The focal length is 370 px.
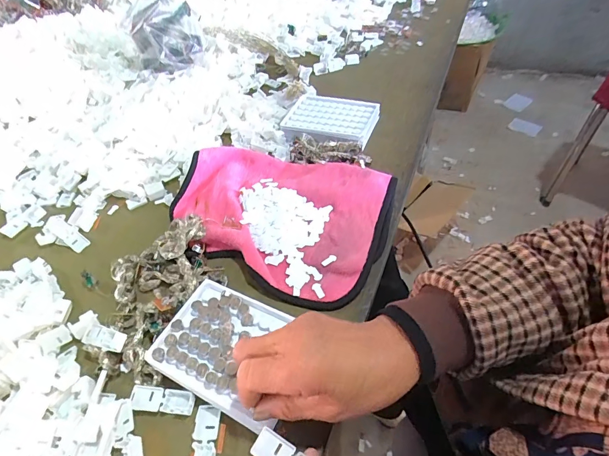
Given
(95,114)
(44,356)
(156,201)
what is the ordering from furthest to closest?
1. (95,114)
2. (156,201)
3. (44,356)

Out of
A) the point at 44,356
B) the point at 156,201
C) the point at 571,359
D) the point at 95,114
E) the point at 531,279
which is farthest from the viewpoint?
the point at 95,114

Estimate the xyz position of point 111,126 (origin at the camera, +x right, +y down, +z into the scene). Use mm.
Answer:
(-310, -163, 594)

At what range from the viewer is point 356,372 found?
0.25 meters

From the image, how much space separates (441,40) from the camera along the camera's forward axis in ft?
2.36

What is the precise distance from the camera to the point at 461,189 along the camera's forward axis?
1.18 metres

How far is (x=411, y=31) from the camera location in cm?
79.3

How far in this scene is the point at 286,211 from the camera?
0.46m

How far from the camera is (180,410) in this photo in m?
0.33

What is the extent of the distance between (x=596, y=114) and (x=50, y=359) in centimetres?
133.0

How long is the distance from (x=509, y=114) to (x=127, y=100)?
1.61 meters

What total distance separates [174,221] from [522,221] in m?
1.30

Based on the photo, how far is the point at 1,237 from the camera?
1.599ft

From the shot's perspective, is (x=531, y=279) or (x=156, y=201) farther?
(x=156, y=201)

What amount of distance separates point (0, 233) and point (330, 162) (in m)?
0.45

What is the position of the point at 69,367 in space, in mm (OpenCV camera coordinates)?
(-221, 131, 347)

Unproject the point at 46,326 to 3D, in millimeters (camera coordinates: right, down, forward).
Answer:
(-263, 100, 376)

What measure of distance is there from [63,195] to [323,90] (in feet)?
1.62

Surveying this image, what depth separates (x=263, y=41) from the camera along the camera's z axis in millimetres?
761

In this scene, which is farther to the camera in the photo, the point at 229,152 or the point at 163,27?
the point at 163,27

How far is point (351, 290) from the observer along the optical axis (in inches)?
15.48

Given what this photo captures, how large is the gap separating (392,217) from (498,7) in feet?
4.18

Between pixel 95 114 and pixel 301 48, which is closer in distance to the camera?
pixel 95 114
